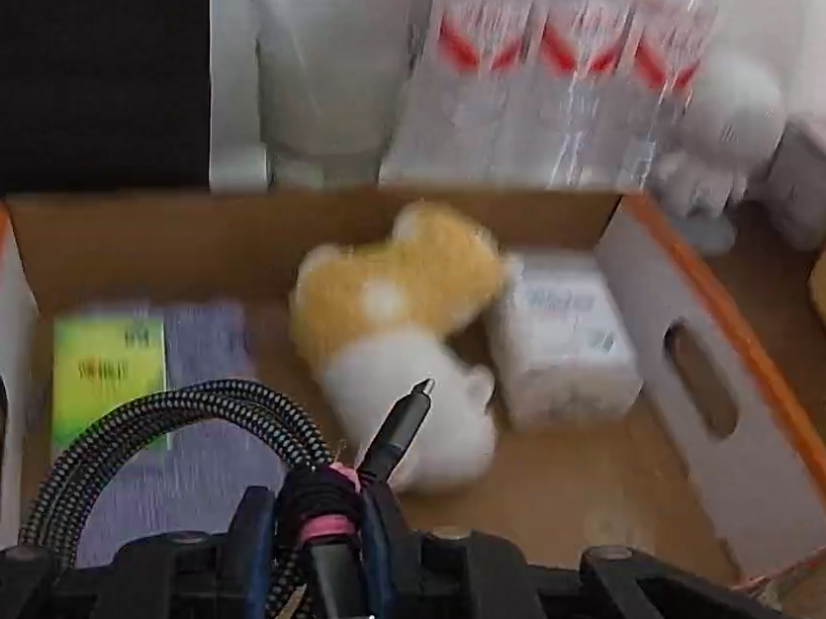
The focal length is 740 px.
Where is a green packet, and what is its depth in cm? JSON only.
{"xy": [111, 367], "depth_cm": 30.1}
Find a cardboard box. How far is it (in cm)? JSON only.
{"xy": [660, 273], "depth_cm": 34.3}
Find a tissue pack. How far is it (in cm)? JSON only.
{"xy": [571, 342], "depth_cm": 31.6}
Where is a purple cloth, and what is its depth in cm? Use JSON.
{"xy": [205, 342], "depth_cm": 33.6}
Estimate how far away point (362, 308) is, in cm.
30.2
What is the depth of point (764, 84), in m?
0.394
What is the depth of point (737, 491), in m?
0.283
